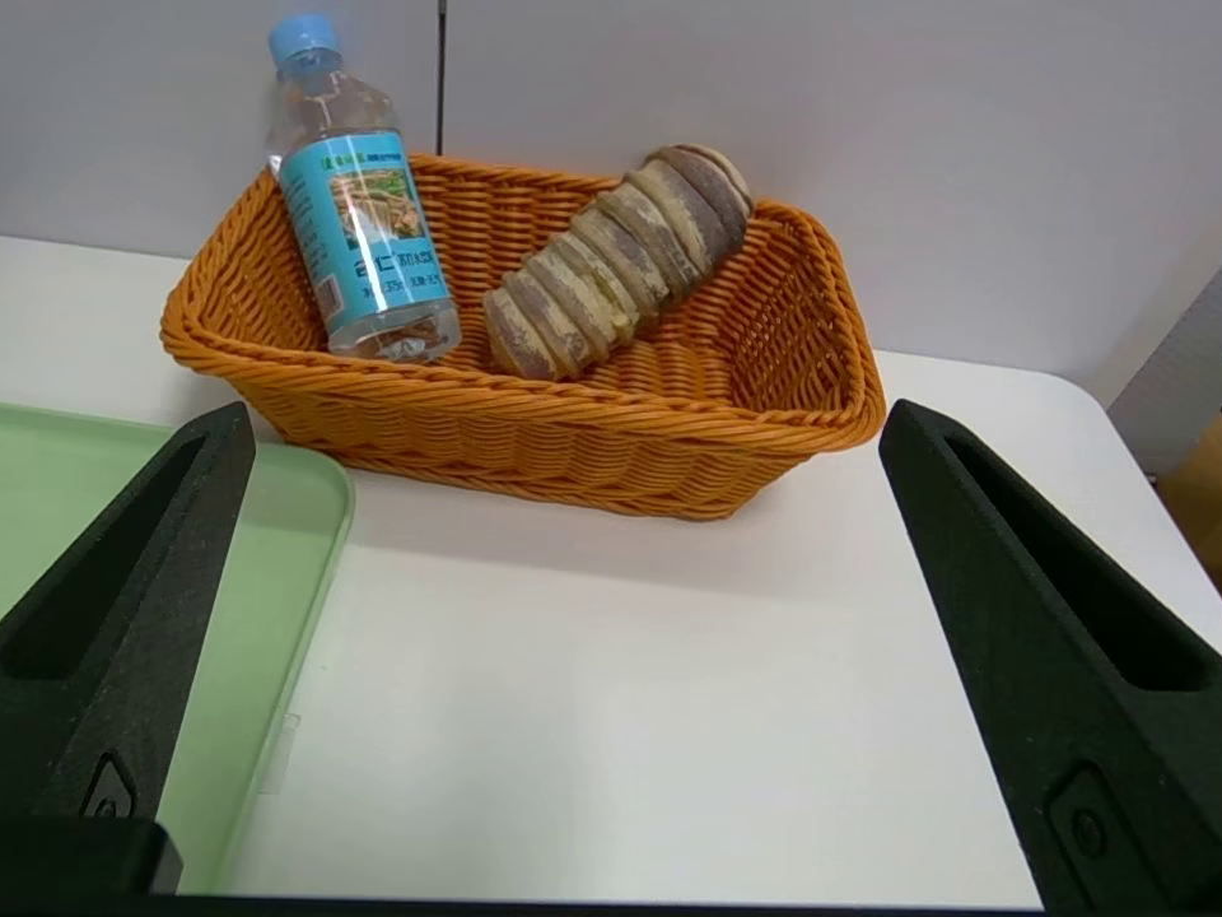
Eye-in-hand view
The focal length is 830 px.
**Question:** Teleop here, how wide is the sliced bread loaf at 620,256 so I can set the jaws, in cm? Return JSON.
**Answer:** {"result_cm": 6.4}

**Question:** I'd like the distance from the camera to the sliced bread loaf at 620,256. (Unit: cm) Return JSON.
**Answer:** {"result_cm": 40.2}

